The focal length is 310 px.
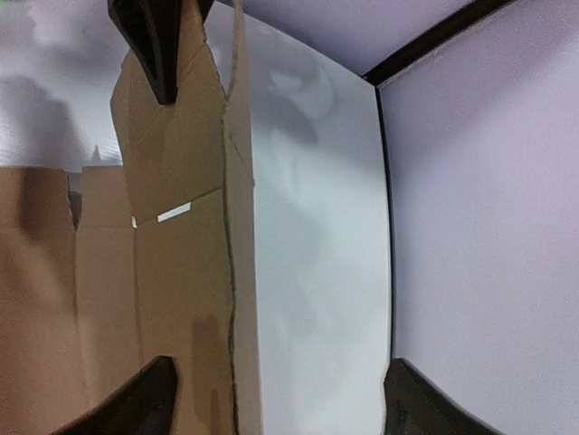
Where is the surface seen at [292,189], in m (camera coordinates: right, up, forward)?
(0.015, 0.037, 0.414)

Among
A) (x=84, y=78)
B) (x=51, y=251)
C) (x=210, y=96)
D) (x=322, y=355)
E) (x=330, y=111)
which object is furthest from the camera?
(x=330, y=111)

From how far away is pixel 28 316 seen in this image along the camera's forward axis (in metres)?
0.208

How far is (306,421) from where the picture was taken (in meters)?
0.333

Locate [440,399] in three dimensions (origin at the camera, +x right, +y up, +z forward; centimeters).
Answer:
(4.1, -4.7, 6.4)

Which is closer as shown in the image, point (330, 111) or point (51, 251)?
point (51, 251)

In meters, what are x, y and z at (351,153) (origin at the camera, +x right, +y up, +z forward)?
(0.118, 0.108, 0.505)

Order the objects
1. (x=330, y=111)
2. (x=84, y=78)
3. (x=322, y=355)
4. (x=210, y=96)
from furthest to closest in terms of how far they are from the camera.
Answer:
(x=330, y=111)
(x=322, y=355)
(x=84, y=78)
(x=210, y=96)

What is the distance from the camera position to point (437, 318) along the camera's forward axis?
42.7cm

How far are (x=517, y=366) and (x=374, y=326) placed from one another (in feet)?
0.738

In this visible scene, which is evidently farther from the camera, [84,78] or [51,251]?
[84,78]

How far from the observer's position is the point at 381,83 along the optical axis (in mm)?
654

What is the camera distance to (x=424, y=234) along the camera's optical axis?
489 mm

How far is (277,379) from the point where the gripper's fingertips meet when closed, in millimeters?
274

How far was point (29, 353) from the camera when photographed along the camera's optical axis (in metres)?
0.199

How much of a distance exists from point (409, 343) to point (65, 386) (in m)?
0.484

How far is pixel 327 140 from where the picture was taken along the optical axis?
480mm

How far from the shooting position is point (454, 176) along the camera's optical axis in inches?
18.06

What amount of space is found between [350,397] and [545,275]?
1.033 ft

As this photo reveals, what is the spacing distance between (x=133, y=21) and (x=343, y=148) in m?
0.410

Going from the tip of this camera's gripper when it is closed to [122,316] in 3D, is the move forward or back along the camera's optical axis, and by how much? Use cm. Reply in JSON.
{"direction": "forward", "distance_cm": 16.5}

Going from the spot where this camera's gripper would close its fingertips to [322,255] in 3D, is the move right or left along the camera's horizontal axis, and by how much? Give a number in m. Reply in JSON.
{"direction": "right", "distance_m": 0.055}

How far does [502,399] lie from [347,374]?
0.228 m

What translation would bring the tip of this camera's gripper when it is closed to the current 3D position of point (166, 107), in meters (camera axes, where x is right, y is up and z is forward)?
(-0.064, 0.113, 0.062)

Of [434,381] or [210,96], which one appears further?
[434,381]

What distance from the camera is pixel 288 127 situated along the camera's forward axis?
0.440 meters

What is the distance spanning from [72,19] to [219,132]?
384 mm
